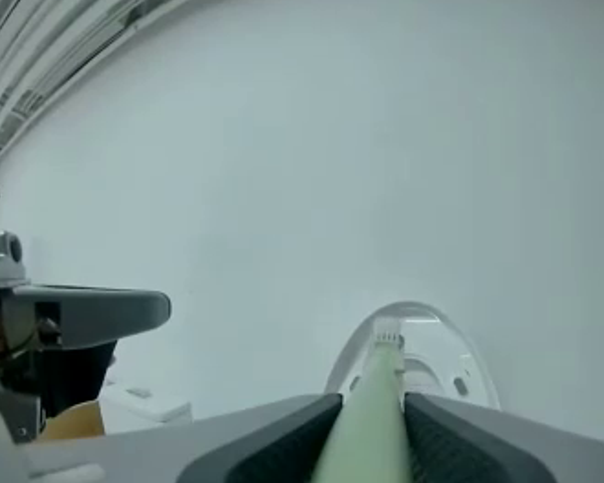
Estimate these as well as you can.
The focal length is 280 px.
[request] Range to the lid located at (414, 339)?
A. 18.9cm
B. 56.8cm
C. 10.9cm
D. 32.8cm
[reply] B. 56.8cm
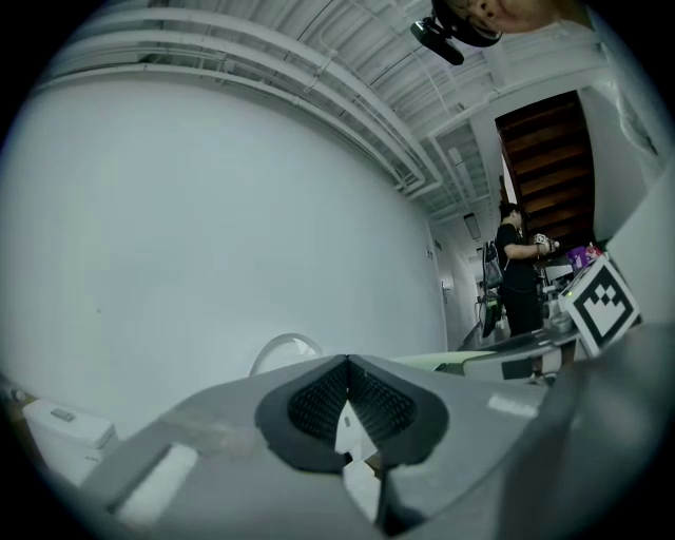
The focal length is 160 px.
[request] Range to pixel (426, 191)?
A. 540.6cm
B. 175.8cm
C. 100.2cm
D. 308.3cm
[reply] B. 175.8cm
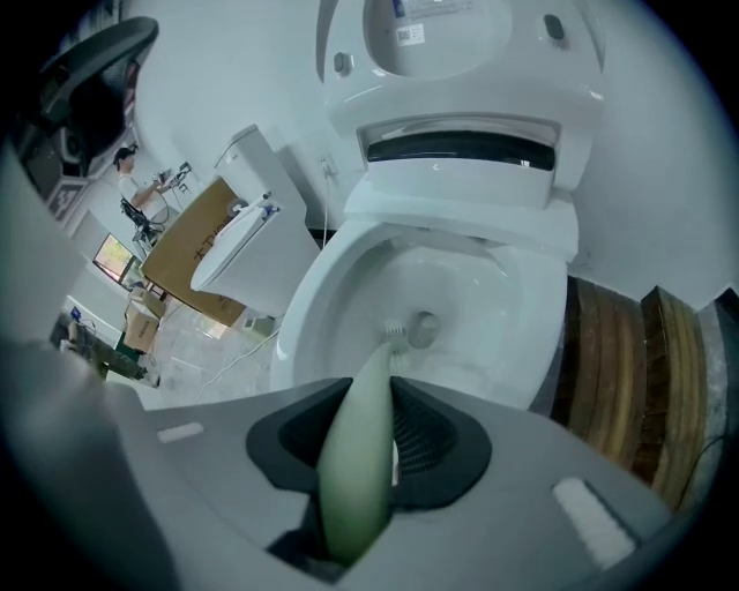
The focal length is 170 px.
[request] Range to pixel (280, 196)?
A. 28.9cm
B. 58.5cm
[reply] B. 58.5cm
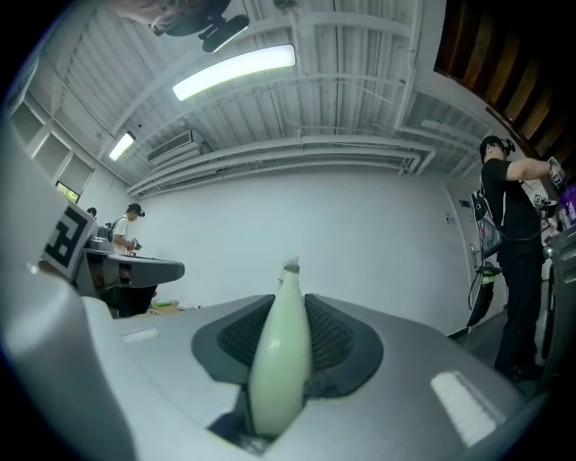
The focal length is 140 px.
[request] Range to pixel (238, 214)?
A. 527.5cm
B. 170.0cm
C. 361.7cm
D. 248.0cm
[reply] B. 170.0cm
